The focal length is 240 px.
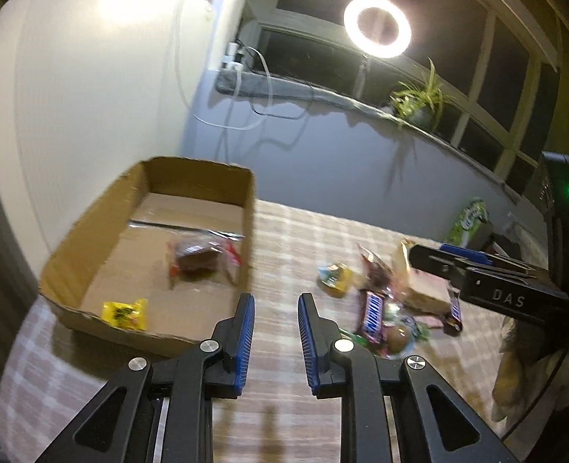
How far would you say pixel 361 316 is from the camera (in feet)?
0.782

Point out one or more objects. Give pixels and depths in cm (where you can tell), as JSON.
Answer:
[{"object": "green bag", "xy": [469, 222], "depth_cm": 81.0}, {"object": "ring light", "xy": [377, 28]}, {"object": "checked cloth", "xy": [300, 233], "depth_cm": 34.6}, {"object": "cardboard box", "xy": [98, 229], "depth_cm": 19.7}, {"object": "potted plant", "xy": [421, 101], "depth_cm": 63.0}, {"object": "clear wrapper", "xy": [197, 259]}]

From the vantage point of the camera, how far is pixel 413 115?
25.30 inches

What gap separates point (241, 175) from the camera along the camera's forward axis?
1.083 feet

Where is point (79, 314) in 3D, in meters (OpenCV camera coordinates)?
(-0.129, 0.052, 0.103)

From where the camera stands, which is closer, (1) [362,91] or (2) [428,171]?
(2) [428,171]

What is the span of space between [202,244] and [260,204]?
0.170 meters

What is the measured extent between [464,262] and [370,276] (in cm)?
15.7

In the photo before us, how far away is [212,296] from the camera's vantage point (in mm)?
219

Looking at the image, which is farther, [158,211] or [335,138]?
[335,138]

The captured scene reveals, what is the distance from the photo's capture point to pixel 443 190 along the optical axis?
0.822 metres

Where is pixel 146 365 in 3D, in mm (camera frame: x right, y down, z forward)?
(-45, 44, 60)

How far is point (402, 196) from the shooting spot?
0.842 meters

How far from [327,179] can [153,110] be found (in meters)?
0.594

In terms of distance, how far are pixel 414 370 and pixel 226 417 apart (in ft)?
0.481

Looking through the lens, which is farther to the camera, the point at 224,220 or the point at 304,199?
the point at 304,199

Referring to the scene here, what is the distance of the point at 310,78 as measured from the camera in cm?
122.5

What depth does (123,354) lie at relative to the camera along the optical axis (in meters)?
0.145
